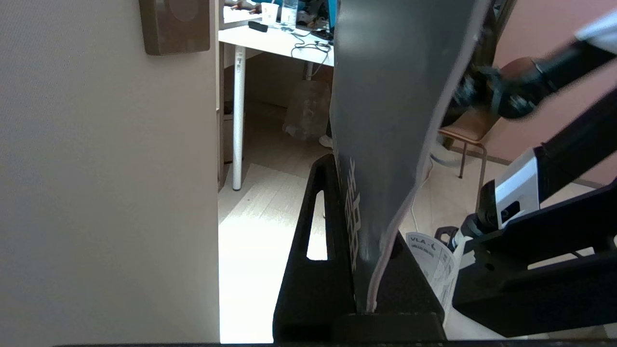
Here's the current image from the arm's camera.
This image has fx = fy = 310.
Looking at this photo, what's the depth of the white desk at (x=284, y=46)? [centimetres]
Approximately 109 centimetres

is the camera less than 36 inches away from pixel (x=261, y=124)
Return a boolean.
False

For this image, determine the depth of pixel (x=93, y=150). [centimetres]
Approximately 33 centimetres

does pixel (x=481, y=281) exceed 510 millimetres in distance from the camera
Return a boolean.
False

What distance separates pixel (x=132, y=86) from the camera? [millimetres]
Approximately 336 millimetres

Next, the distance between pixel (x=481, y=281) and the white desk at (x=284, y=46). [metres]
Approximately 1.02 metres

